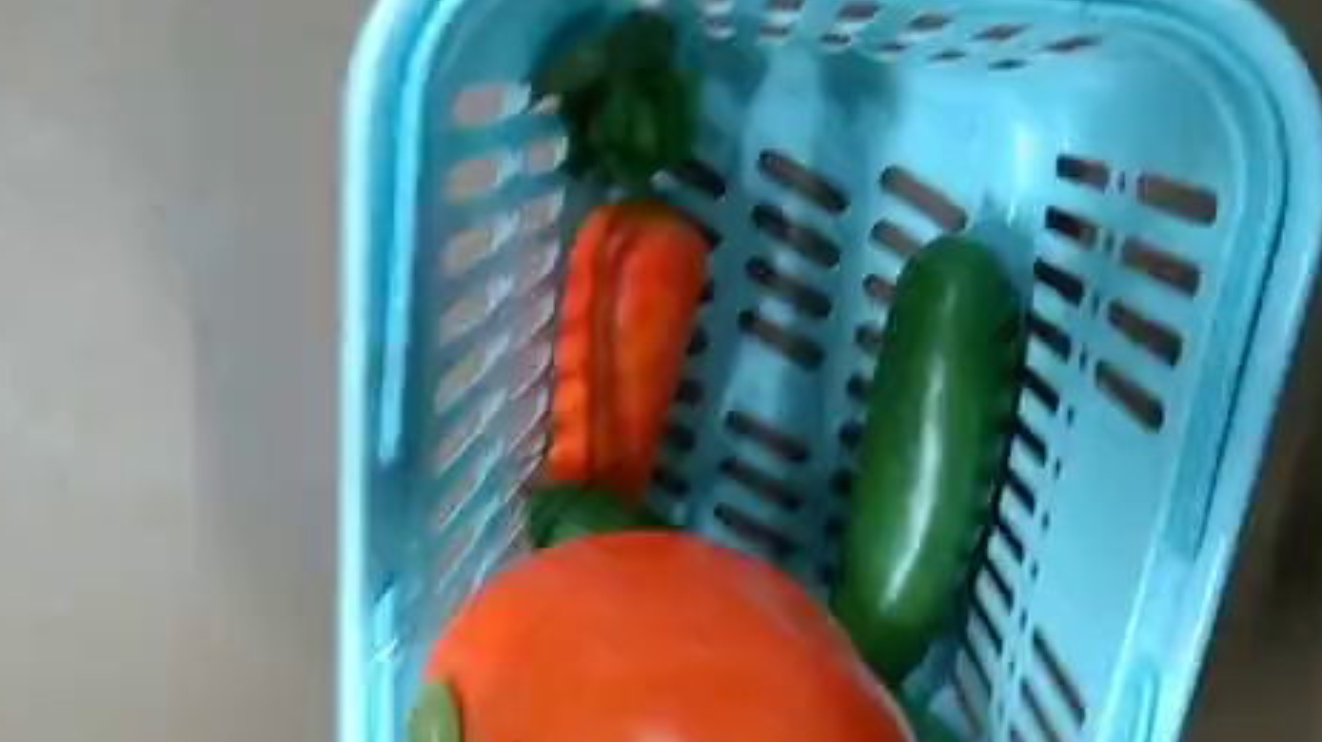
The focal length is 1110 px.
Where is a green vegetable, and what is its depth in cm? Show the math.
Location: (946, 378)
Endpoints: (861, 448), (999, 474)
Apparent span = √((999 − 861)² + (474 − 448)²) = 140 px
Physical span ≈ 4.6 cm
Depth = focal length × physical span ÷ apparent span = 1110 × 4.6 ÷ 140 = 36.5 cm
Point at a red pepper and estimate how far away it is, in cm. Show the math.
Location: (641, 255)
Endpoints: (582, 482), (655, 200)
Apparent span = √((655 − 582)² + (482 − 200)²) = 291 px
Physical span ≈ 9.3 cm
Depth = focal length × physical span ÷ apparent span = 1110 × 9.3 ÷ 291 = 35.5 cm
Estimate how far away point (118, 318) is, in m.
0.383
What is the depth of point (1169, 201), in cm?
27.0
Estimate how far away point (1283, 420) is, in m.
0.401
